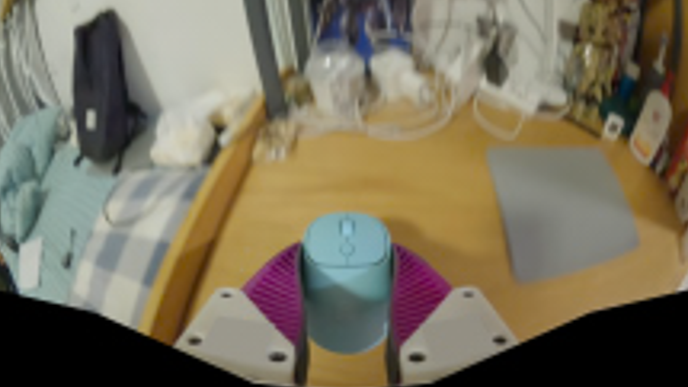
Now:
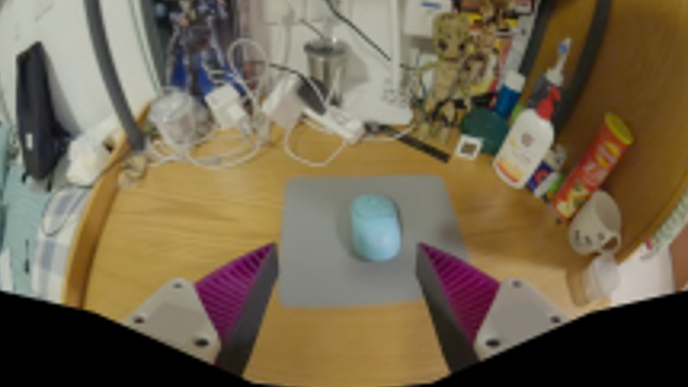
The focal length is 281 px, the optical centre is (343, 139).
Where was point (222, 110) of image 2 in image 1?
[395, 76]
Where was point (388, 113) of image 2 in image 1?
[549, 92]
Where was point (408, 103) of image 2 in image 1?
[561, 85]
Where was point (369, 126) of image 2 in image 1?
[540, 102]
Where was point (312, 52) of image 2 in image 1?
[483, 26]
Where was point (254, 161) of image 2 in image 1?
[442, 132]
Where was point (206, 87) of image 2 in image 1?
[365, 53]
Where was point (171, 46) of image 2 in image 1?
[326, 2]
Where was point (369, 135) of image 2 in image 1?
[538, 113]
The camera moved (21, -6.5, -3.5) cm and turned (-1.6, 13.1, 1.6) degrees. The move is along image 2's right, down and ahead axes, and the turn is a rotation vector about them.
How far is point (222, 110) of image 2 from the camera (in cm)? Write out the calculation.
Match in image 1: (395, 76)
Lens distortion: too large to triangulate
Estimated depth ≈ 50.2 cm
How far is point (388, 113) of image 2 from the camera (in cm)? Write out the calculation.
Match in image 1: (549, 92)
Lens distortion: too large to triangulate
Estimated depth ≈ 56.5 cm
